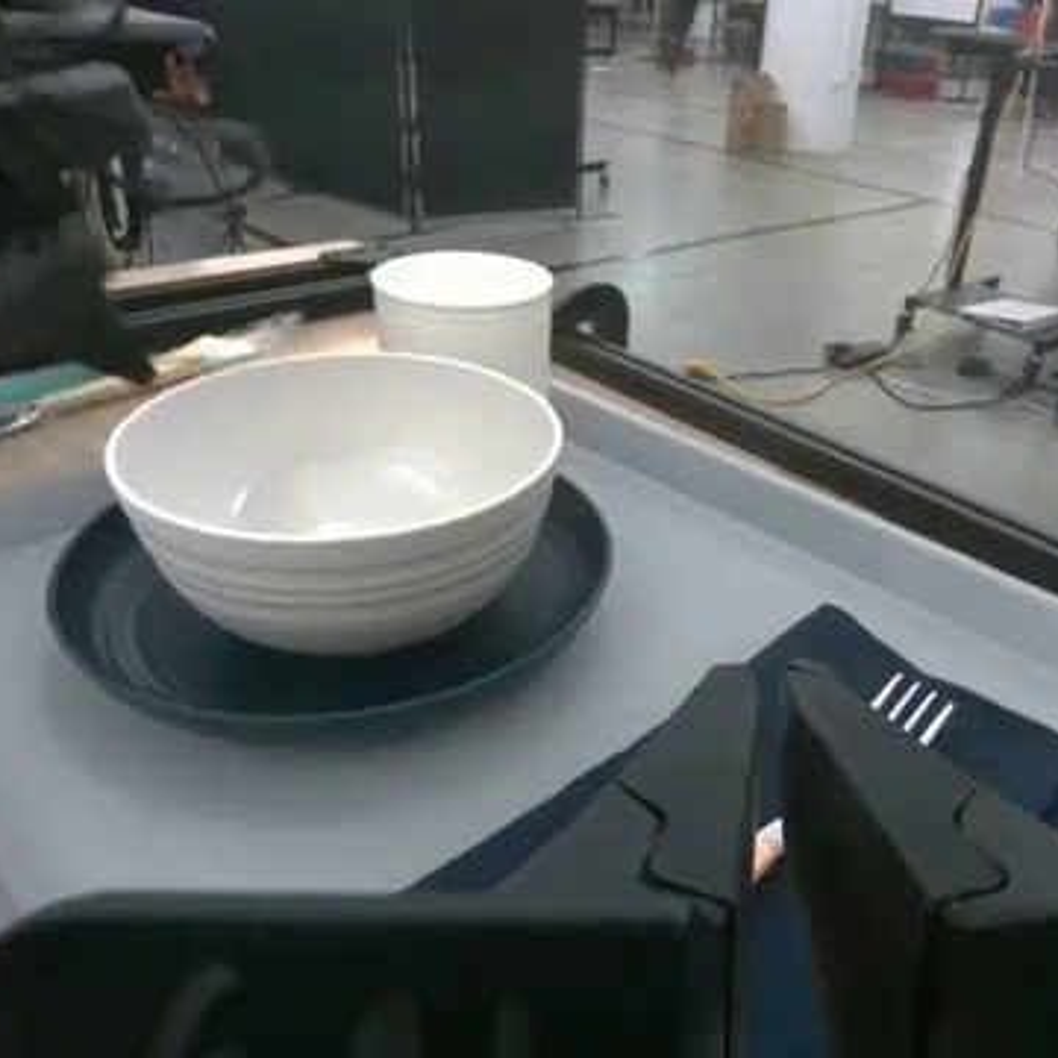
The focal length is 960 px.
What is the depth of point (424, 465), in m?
0.39
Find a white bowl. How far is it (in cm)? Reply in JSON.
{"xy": [333, 480], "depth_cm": 38.4}
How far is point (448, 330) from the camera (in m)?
0.43
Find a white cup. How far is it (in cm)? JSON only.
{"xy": [465, 304], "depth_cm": 43.4}
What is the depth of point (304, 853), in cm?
27.3
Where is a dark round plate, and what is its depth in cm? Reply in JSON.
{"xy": [221, 686], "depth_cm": 31.4}
